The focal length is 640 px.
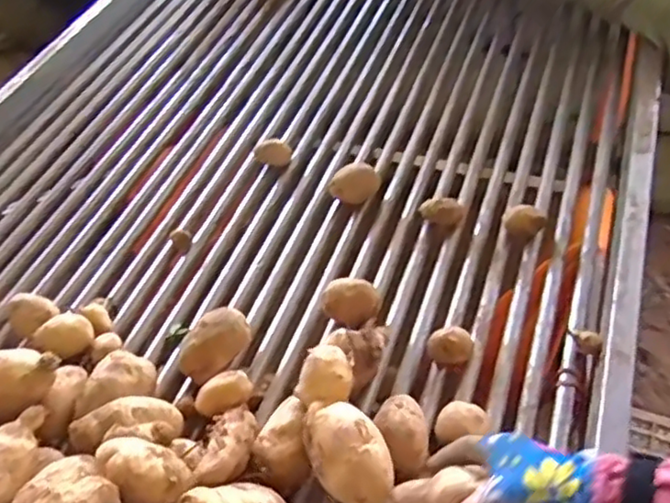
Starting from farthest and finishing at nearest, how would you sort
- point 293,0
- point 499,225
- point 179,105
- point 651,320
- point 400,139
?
point 651,320, point 293,0, point 179,105, point 400,139, point 499,225

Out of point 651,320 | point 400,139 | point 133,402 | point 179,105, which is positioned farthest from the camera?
point 651,320

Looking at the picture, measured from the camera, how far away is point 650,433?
4.133ft

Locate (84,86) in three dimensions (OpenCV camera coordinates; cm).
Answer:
(-48.6, -32.0, 125.1)

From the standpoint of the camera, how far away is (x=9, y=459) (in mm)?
585

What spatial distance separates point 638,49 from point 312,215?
61.0cm

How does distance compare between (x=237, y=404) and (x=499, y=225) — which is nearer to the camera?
(x=237, y=404)

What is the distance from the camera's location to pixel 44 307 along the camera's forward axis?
0.798 meters

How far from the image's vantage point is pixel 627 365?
643 mm

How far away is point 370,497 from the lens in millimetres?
538

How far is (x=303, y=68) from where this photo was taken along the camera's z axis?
116.8cm

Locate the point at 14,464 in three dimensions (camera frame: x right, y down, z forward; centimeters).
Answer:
(-29.3, 19.5, 58.7)

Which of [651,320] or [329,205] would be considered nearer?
[329,205]

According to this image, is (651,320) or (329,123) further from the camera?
(651,320)

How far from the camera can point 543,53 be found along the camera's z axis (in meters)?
1.264

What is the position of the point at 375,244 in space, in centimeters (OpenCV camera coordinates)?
(5.5, -0.9, 87.4)

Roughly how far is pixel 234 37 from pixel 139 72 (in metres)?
0.222

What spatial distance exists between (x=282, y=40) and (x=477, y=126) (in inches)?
19.39

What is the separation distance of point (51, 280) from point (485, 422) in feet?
1.971

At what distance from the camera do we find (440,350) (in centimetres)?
71.6

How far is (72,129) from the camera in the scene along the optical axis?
121.7cm

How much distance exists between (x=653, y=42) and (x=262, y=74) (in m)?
0.675

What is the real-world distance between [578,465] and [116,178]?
830mm
